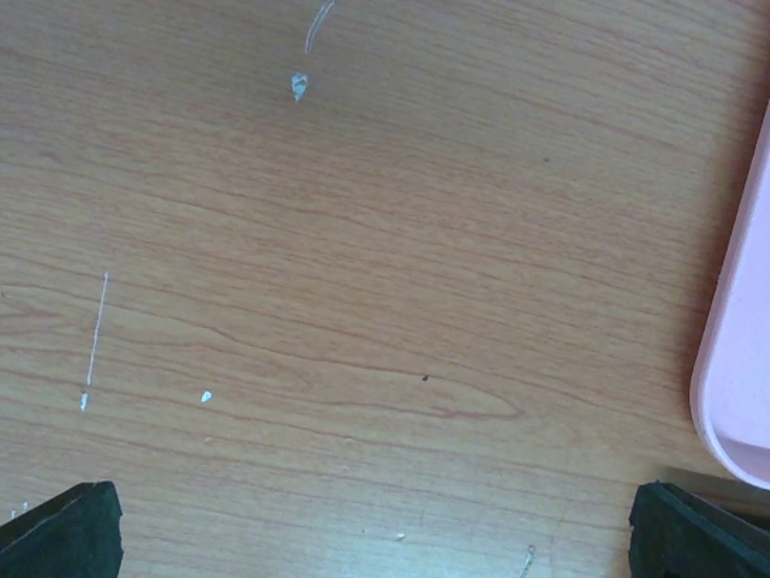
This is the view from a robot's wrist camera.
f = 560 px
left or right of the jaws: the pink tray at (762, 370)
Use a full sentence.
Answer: Compared with the jaws, the pink tray at (762, 370) is off to the right.
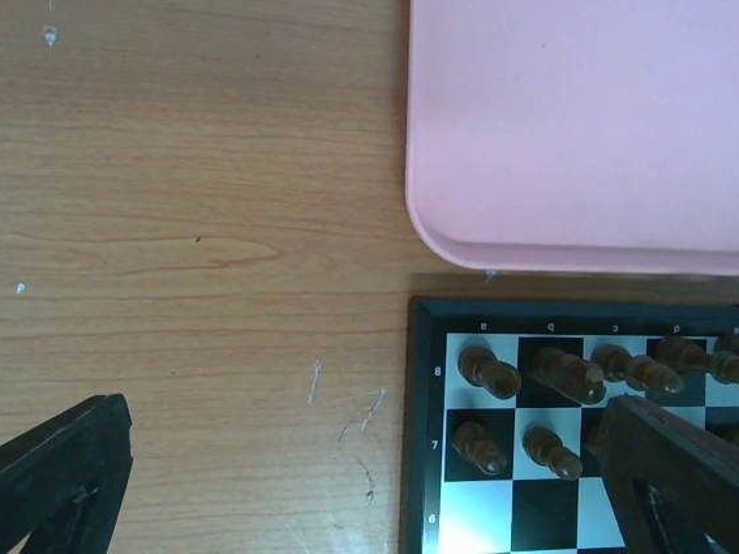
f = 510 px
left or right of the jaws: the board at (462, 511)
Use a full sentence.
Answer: Compared with the jaws, the board at (462, 511) is off to the right.
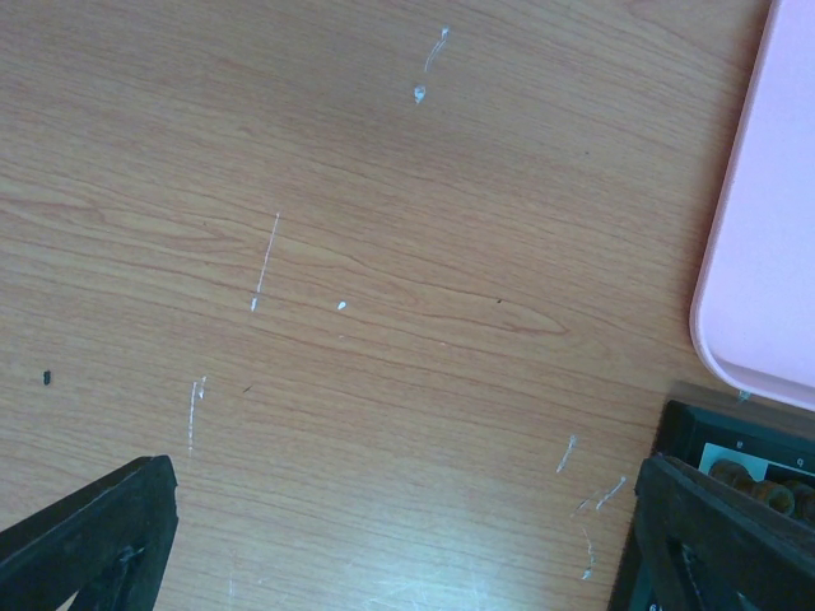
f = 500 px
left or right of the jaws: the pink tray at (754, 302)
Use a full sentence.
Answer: Compared with the jaws, the pink tray at (754, 302) is off to the right.
